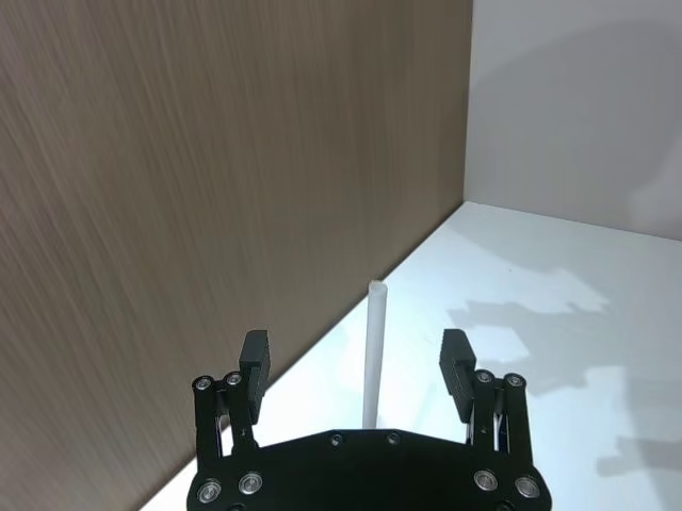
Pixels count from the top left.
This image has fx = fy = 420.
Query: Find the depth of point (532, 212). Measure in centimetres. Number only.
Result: 67.2
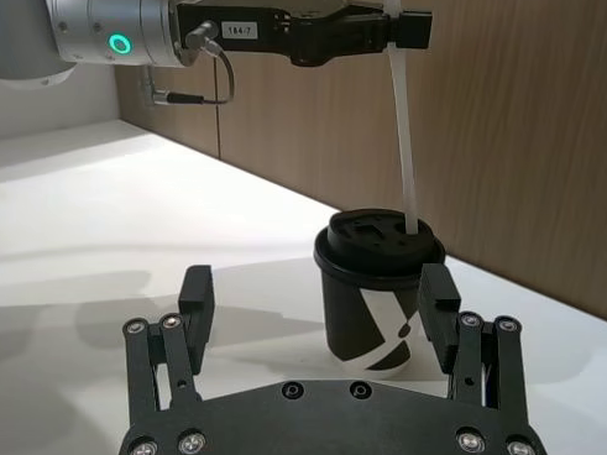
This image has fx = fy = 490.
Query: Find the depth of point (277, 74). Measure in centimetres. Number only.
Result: 63.1
